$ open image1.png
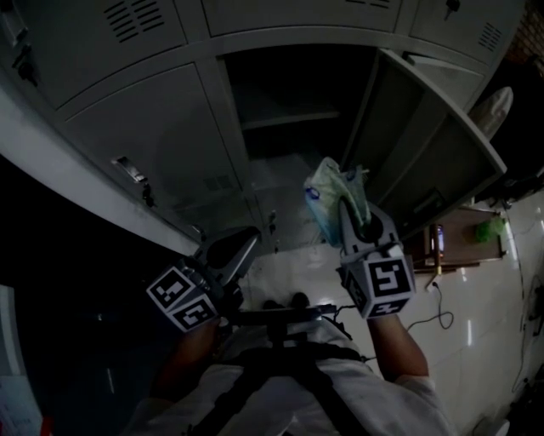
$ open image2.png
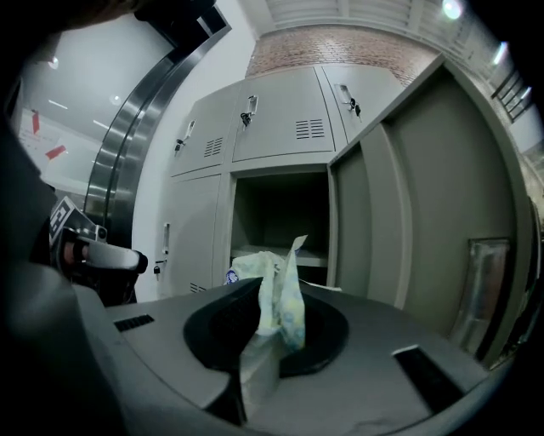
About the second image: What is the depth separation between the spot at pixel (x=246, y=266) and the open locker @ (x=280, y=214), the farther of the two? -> The open locker @ (x=280, y=214) is farther by 0.538 m.
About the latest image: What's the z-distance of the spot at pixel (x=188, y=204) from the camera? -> Around 0.357 m.
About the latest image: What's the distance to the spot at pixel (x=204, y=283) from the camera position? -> Roughly 0.306 m from the viewpoint.
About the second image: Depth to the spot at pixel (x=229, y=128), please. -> The depth is 0.354 m.
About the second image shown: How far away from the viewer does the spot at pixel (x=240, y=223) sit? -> Roughly 0.435 m.
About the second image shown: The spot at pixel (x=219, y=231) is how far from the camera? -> It's roughly 0.310 m from the lens.
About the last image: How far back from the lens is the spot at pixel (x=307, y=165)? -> The spot at pixel (x=307, y=165) sits about 0.272 m away.
